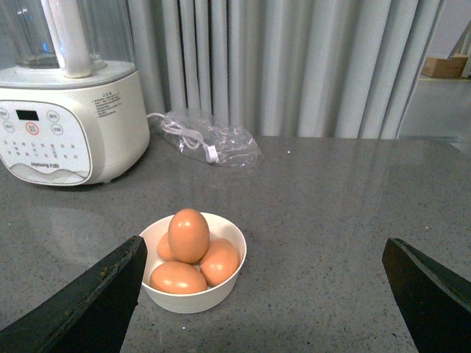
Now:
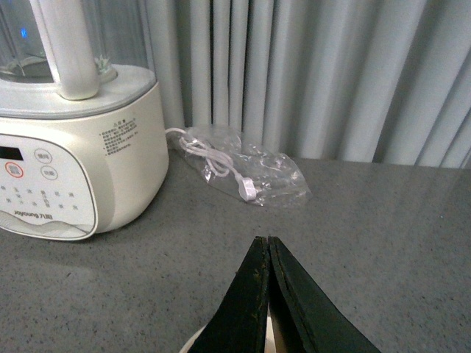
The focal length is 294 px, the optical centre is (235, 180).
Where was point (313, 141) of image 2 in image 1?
[271, 121]
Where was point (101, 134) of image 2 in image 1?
[94, 101]
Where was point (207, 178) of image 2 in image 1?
[181, 149]
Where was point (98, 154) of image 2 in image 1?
[92, 116]
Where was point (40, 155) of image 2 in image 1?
[50, 115]
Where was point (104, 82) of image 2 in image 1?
[96, 69]
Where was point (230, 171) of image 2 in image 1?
[200, 144]
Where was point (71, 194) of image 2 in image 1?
[72, 146]
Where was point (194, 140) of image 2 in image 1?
[172, 122]
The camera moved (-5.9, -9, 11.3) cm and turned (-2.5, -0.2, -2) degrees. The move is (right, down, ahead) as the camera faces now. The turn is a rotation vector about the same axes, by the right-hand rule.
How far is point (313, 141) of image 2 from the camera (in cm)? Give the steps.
Same point in image 1: (271, 121)
Lens distortion: small
With the camera's turn undone = (271, 121) rotated by (2.5, 0.2, 2) degrees = (275, 109)
Parallax in x = 275 − 313 = -38 px
Pixels from centre = 275 − 235 = 40 px
Depth = (focal length × move right − pixels from centre × move ahead) / parallax = (294 × (-5.9) − 40 × 11.3) / (-38) = (-1734.6 − 452) / (-38) = -2186.6 / (-38) = 57.5 cm
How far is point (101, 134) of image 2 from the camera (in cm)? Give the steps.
Same point in image 1: (94, 101)
Lens distortion: small
With the camera's turn undone = (94, 101) rotated by (2.5, 0.2, 2) degrees = (97, 82)
Parallax in y = 82 − 134 = -52 px
Pixels from centre = 82 − 180 = -98 px
Depth = (focal length × move down − pixels from centre × move ahead) / parallax = (294 × (-9) − (-98) × 11.3) / (-52) = (-2646 − (-1107.4)) / (-52) = -1538.6 / (-52) = 29.6 cm
